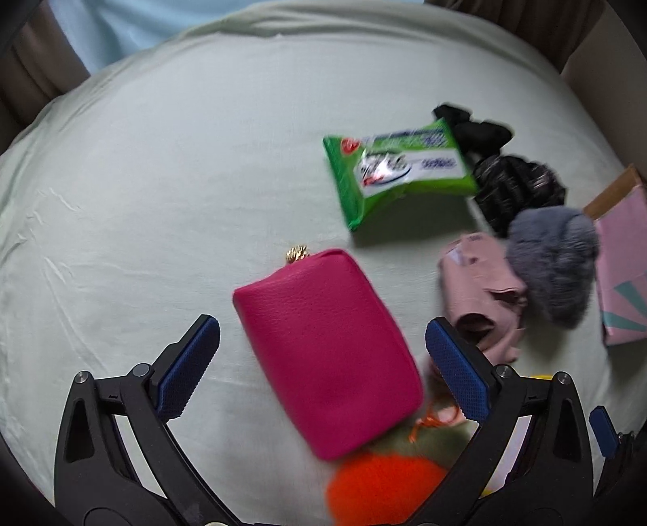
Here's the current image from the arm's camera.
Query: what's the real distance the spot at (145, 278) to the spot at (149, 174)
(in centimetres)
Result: The distance is about 11.3 cm.
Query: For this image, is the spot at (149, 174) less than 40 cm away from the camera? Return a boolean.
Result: true
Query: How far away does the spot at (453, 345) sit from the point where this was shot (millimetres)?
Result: Roughly 87 mm from the viewpoint.
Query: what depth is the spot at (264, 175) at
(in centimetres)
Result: It's 19.2 cm away.
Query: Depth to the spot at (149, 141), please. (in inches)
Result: Close to 8.6 in.
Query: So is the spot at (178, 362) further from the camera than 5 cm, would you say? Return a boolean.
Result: true
